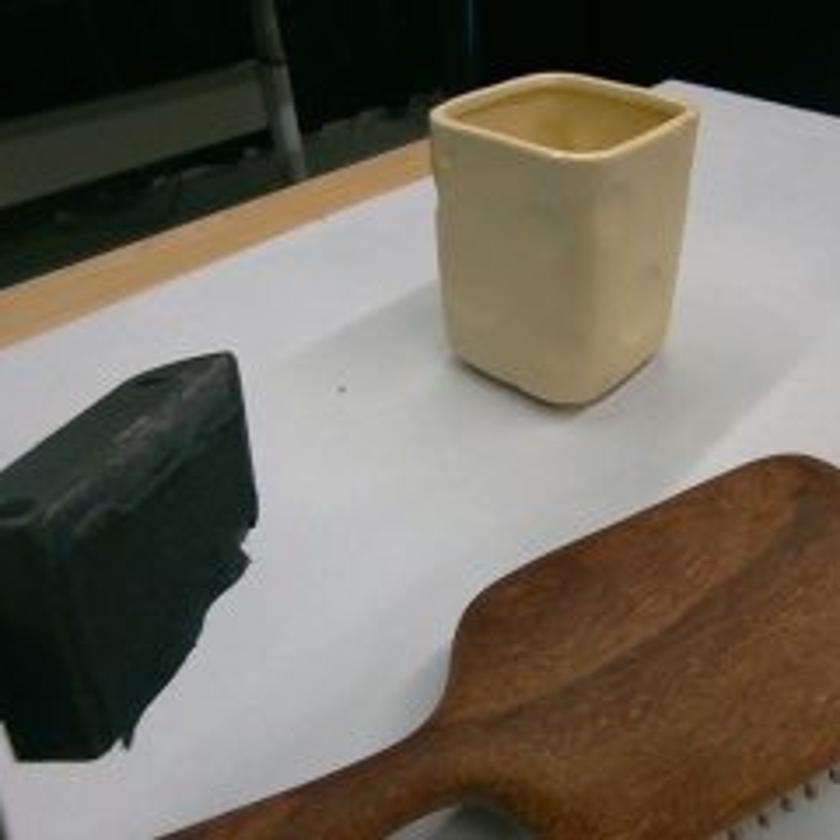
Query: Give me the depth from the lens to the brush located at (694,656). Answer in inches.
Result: 7 inches
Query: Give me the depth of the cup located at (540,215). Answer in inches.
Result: 10 inches
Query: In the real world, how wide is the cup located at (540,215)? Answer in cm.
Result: 10 centimetres
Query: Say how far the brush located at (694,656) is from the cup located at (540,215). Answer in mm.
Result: 158 millimetres
